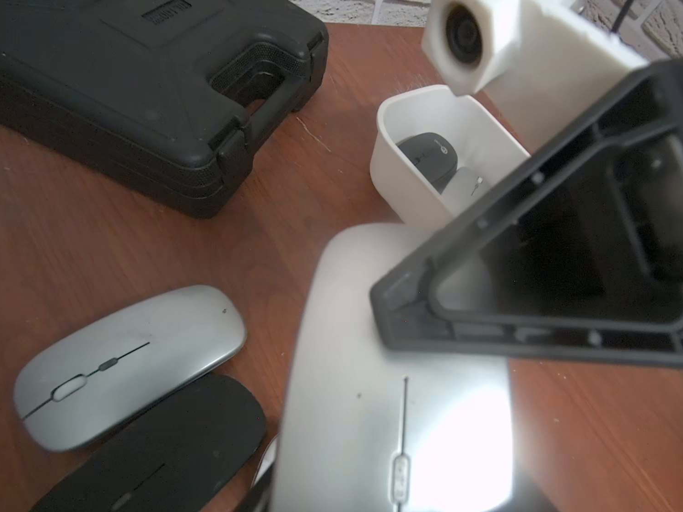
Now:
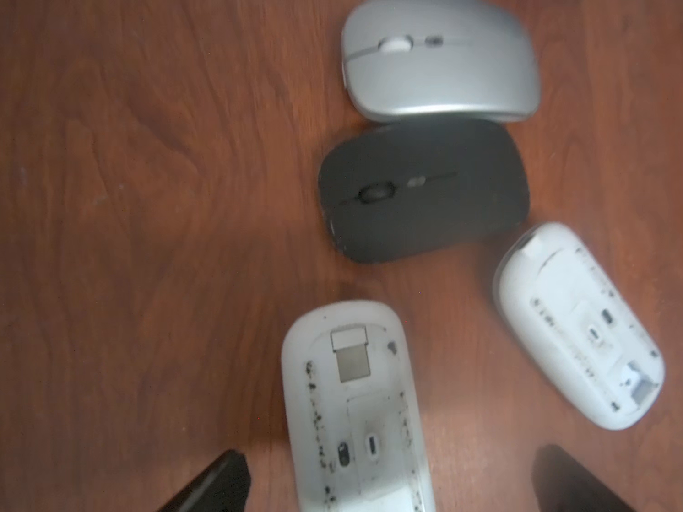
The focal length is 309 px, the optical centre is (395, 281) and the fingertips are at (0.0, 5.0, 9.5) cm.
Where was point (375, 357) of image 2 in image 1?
out of view
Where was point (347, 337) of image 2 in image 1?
out of view
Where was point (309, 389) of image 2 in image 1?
out of view
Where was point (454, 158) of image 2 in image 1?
[160, 448]
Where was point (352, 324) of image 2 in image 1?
out of view
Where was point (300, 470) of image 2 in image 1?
out of view
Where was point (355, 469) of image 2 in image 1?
out of view
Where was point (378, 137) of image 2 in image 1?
[69, 482]
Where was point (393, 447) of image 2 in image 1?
out of view
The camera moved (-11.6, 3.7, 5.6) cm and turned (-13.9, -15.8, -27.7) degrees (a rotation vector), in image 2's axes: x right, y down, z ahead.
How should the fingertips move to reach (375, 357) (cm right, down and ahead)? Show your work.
Match in image 1: out of view, so can't triangulate
Depth ≈ 12.5 cm
Right of the camera ≈ -0.8 cm
Down from the camera ≈ 2.9 cm
From the fingertips = (right, down, depth) − fingertips = (-0.8, 2.9, 12.5) − (0.0, 5.0, 9.5) = (-0.8, -2.1, 3.0) cm
Between the fingers? no
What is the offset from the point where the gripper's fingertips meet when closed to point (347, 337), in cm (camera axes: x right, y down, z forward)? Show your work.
Match in image 1: out of view, so can't triangulate
Depth ≈ 12.3 cm
Right of the camera = (x − centre x) × depth ÷ focal length = (347 − 395) × 12.3 ÷ 309 = -1.9 cm
Down from the camera = (y − centre y) × depth ÷ focal length = (337 − 281) × 12.3 ÷ 309 = 2.2 cm
From the fingertips = (right, down, depth) − fingertips = (-1.9, 2.2, 12.3) − (0.0, 5.0, 9.5) = (-1.9, -2.8, 2.8) cm
Between the fingers? no
